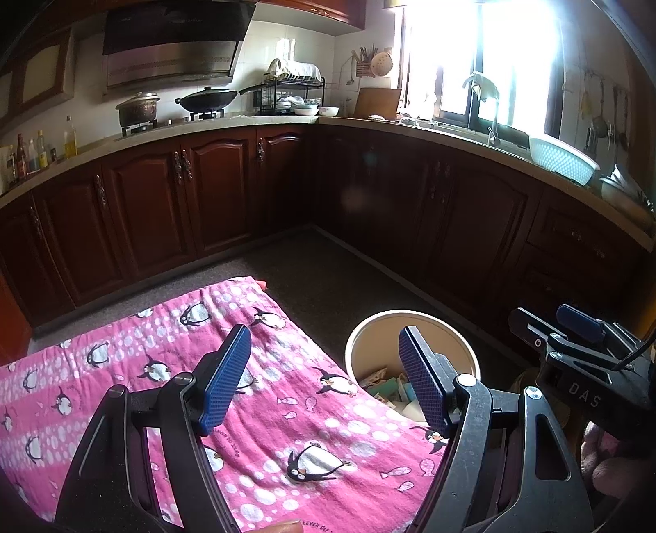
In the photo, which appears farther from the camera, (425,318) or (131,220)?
(131,220)

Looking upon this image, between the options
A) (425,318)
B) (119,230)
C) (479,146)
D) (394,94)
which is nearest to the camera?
(425,318)

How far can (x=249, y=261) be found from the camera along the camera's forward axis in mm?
1439

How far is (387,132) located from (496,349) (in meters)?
1.13

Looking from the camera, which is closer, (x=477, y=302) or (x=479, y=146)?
(x=479, y=146)

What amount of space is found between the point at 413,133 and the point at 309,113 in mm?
824

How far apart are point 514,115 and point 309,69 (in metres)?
1.44

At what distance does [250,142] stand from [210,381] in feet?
4.38

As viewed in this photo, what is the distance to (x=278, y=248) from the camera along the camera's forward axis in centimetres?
157.2

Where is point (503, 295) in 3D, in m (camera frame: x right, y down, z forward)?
(0.741, 0.112, 0.852)

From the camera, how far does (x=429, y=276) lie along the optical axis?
1145 millimetres

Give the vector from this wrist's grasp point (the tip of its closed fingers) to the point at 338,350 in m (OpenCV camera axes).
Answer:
(0.055, 0.294, 0.848)

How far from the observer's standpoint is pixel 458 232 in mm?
950

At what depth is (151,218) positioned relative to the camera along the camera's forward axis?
1.00 m

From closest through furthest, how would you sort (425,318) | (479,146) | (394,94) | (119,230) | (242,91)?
1. (425,318)
2. (479,146)
3. (119,230)
4. (242,91)
5. (394,94)

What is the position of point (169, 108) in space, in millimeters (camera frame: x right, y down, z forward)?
(-989, -1021, 1150)

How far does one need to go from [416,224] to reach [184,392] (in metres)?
1.17

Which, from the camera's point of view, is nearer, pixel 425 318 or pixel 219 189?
pixel 425 318

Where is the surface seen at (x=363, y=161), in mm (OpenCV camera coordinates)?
(201, -558, 1224)

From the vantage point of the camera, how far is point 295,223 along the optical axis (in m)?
1.65

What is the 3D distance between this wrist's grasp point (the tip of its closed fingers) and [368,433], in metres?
0.16

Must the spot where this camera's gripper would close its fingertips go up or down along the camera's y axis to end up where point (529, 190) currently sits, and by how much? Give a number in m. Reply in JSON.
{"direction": "up", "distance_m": 0.311}

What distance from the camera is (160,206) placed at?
3.324ft

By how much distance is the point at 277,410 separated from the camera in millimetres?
250

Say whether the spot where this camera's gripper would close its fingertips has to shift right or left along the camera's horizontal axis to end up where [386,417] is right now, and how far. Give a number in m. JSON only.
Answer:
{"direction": "right", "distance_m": 0.068}

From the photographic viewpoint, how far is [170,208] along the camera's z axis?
1.05 metres

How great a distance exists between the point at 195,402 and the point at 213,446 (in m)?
0.21
